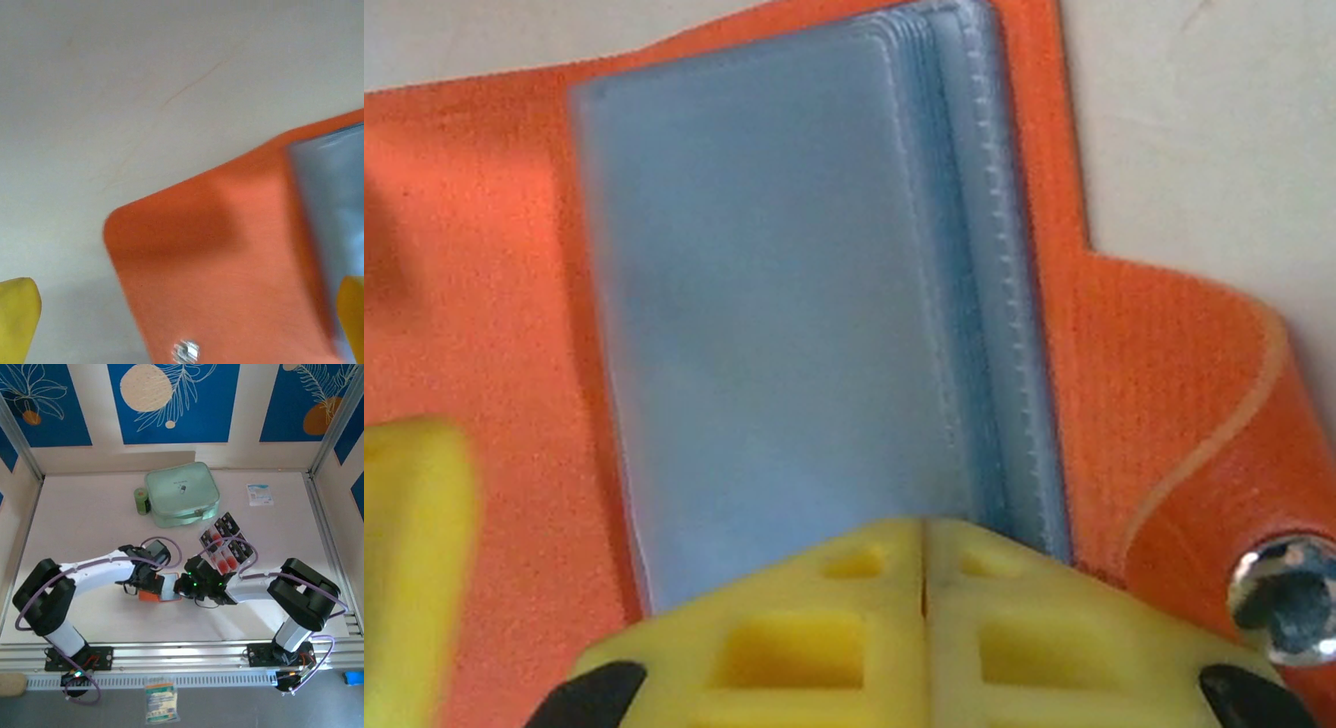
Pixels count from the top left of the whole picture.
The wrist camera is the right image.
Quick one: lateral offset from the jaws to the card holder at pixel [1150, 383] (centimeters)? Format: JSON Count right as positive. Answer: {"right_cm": 1.9}
